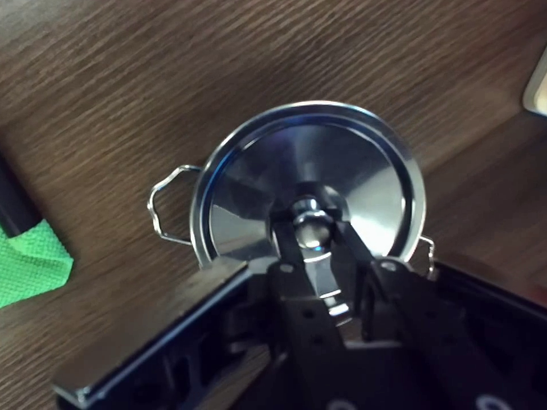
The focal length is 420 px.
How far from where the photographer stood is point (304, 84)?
191 mm

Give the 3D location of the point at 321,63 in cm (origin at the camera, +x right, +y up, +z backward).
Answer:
(2.1, 6.3, -18.9)

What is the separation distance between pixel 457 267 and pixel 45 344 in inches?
7.94

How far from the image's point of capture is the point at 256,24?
177 mm

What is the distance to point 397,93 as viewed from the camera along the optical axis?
0.663 feet

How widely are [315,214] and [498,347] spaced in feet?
0.243

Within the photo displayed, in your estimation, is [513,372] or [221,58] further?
[221,58]

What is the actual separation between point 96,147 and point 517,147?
21.2 cm

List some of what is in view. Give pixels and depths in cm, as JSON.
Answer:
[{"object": "lid", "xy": [248, 176], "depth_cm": 17.2}]

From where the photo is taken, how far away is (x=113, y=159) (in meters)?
0.185

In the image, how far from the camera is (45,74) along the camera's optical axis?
0.549ft

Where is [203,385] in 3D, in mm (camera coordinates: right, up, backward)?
(-16, -42, -95)

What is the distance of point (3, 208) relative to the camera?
0.174m

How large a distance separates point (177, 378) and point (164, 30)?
0.458ft

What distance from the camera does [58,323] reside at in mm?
210

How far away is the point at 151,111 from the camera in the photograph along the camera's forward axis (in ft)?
0.595

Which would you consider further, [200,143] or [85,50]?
[200,143]

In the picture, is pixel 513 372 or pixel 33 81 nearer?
pixel 513 372
